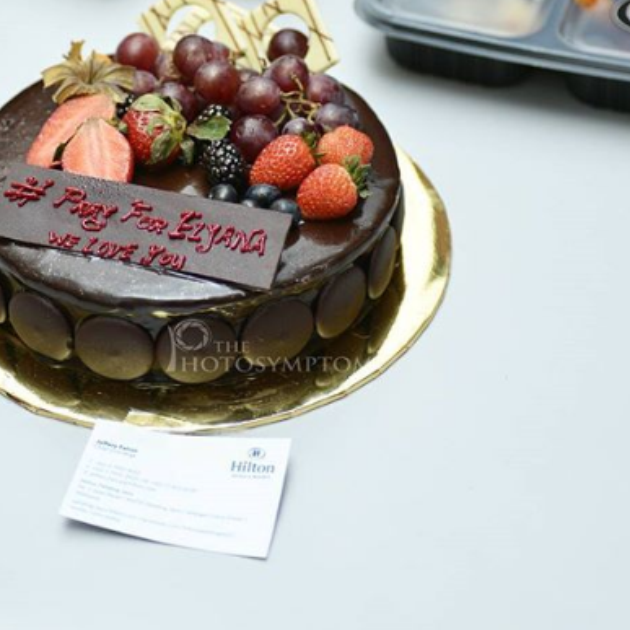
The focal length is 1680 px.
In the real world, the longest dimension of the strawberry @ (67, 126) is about forty-eight millimetres.
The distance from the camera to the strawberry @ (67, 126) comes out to seven hundred eighty-one millimetres.
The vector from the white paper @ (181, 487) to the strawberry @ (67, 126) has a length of one hundred eighty-one millimetres.
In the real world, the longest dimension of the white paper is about eighty-eight millimetres.
